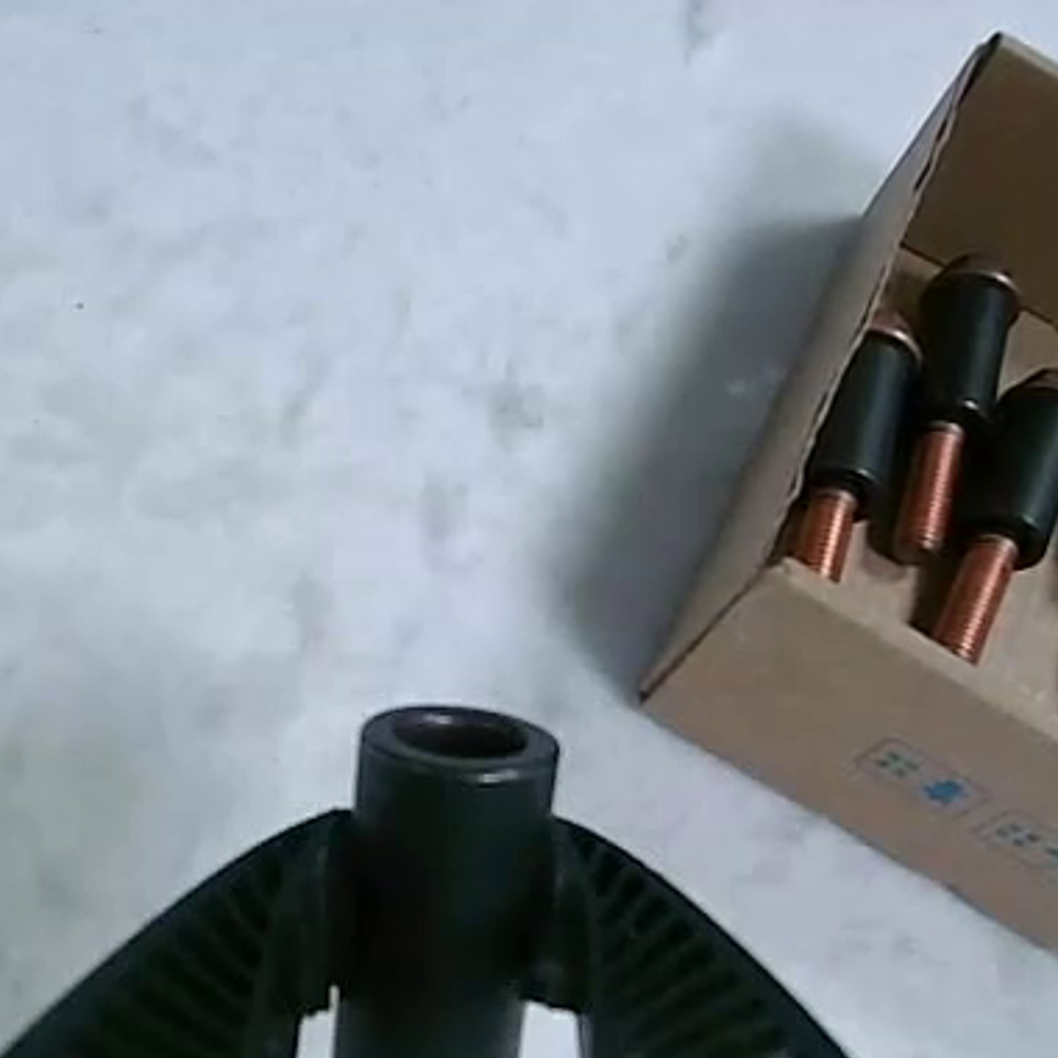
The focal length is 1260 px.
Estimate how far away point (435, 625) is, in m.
0.228
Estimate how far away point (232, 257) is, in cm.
25.6
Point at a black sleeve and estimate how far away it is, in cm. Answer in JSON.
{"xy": [444, 909], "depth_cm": 12.1}
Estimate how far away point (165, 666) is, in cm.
21.5
